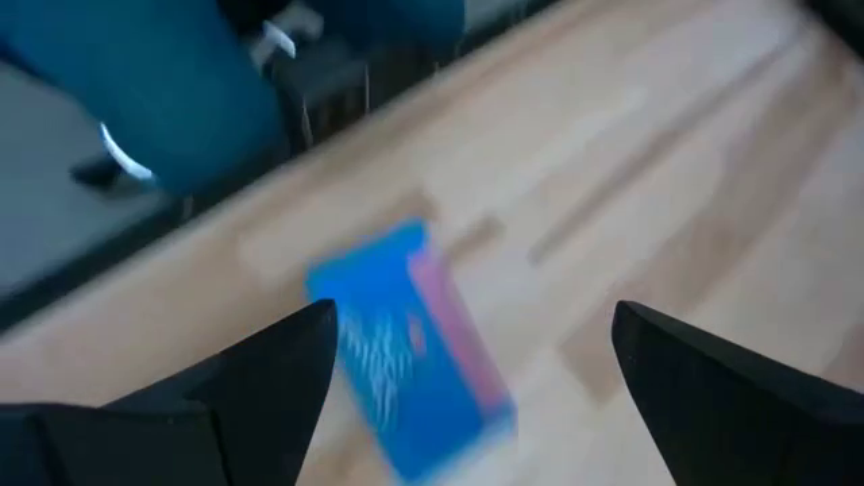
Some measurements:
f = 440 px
Operator: Determine the length of the box. A rough figure will do. Answer in a sentence.
Robot: End to end, the box spans about 7 centimeters.
Operator: How much jaw opening does the box require? A rough figure will do. Answer in a sentence.
Robot: The box is approximately 4 centimeters in width.
Operator: what depth is the box at
A rough figure will do. Answer in a sentence.
Robot: The z-distance from the camera to the box is 13 centimeters.
